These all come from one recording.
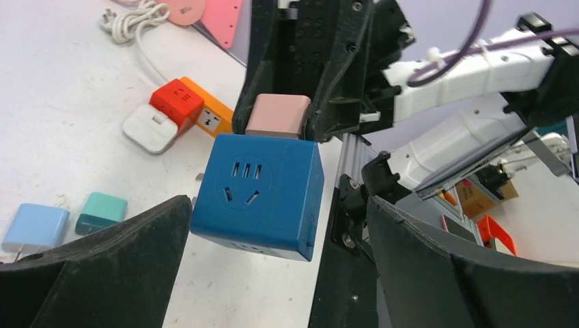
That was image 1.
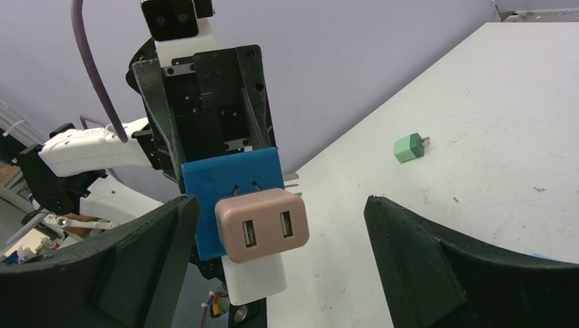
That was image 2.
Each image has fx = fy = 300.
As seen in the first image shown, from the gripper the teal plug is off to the left.
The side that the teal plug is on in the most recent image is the right.
